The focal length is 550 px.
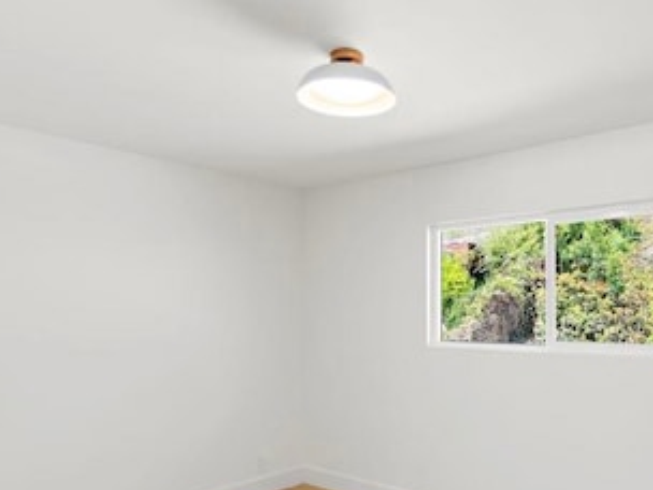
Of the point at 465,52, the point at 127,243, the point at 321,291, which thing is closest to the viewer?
the point at 465,52

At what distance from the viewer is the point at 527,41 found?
2012 mm

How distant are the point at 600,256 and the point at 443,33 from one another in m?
1.64

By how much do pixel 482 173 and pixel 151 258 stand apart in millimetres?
2176

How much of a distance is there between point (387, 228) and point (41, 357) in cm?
226

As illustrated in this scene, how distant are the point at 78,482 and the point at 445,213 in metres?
2.75

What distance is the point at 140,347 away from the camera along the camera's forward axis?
364 centimetres

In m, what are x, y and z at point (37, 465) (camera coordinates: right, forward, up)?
(-1.56, 3.17, -1.23)

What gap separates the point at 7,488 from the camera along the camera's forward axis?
3.05m

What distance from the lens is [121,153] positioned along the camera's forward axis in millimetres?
3696

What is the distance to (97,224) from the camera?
356 cm

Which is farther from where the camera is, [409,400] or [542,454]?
[409,400]

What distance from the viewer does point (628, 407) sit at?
2566mm

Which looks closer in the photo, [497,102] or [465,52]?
[465,52]

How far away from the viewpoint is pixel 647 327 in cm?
264

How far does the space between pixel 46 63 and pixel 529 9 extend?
1.86 metres

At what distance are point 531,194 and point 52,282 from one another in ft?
9.09

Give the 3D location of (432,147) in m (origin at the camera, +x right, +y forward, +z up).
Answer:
(0.66, 3.32, 0.57)

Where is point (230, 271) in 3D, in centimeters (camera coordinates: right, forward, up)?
(-65, 414, -22)

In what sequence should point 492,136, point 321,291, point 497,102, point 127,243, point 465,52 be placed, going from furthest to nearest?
1. point 321,291
2. point 127,243
3. point 492,136
4. point 497,102
5. point 465,52

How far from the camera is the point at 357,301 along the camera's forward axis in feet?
13.5

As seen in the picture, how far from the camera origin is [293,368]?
442cm

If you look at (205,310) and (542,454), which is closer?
(542,454)
